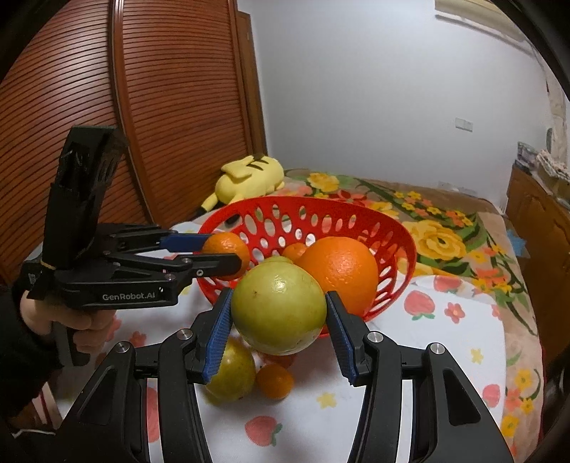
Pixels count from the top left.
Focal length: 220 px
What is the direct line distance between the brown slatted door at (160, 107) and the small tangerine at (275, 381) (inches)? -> About 37.3 in.
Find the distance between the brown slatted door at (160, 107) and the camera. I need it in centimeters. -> Roughly 67.4 cm from the viewpoint.
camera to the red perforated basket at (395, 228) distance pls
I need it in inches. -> Approximately 9.3 in.
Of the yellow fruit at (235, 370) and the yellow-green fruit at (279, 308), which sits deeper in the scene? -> The yellow fruit, I'd say.
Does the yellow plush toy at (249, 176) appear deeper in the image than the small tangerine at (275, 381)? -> Yes
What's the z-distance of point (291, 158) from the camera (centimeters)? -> It's roughly 223.2 cm from the lens.
